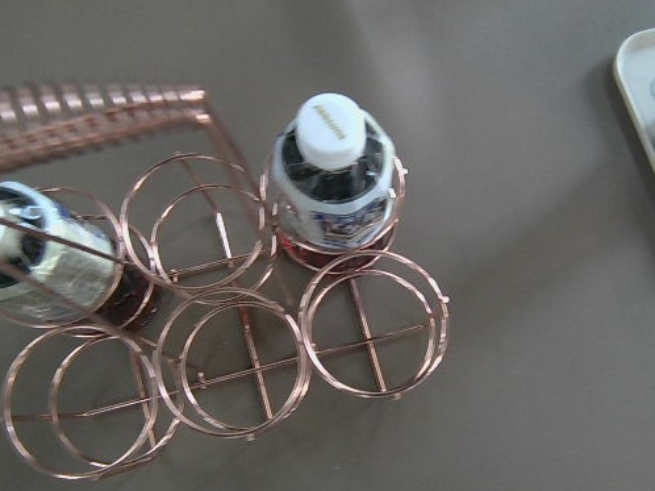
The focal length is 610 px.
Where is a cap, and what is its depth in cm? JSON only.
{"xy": [330, 120], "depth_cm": 27.1}
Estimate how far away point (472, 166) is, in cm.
49.9
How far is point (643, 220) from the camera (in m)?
0.494
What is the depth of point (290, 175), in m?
0.303
